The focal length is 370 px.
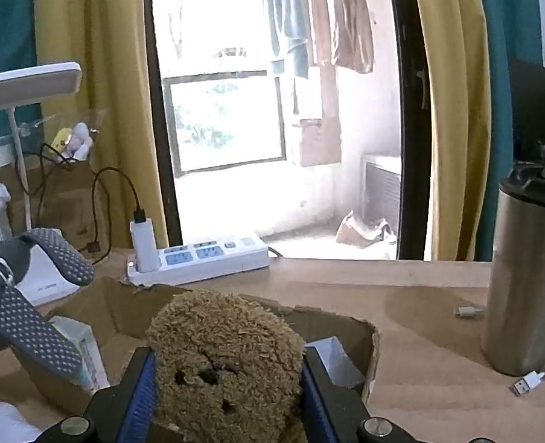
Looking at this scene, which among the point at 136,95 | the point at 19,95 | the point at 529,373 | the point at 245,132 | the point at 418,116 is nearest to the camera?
the point at 529,373

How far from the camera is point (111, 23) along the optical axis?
540 millimetres

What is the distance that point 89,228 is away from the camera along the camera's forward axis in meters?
0.543

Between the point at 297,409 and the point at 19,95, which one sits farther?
the point at 19,95

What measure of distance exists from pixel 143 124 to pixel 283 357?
0.591 meters

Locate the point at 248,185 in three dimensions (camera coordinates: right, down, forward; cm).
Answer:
(-15.7, -24.4, 252.0)

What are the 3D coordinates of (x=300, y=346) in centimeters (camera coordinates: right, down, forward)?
(0.9, 3.8, 10.9)

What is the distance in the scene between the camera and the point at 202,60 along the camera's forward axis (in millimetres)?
2200

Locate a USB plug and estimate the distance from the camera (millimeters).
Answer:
(529, 382), 236 millimeters

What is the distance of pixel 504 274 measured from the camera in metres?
0.256

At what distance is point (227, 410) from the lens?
9.8 cm

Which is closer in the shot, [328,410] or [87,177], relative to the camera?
[328,410]

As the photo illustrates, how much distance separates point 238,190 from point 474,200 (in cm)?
178.1

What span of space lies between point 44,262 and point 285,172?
7.213ft

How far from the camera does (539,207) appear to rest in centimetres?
21.6

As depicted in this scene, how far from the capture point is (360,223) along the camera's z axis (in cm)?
252.0

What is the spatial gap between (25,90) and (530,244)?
46.8 centimetres

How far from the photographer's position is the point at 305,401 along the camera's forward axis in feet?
0.318

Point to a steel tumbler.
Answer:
(532, 274)
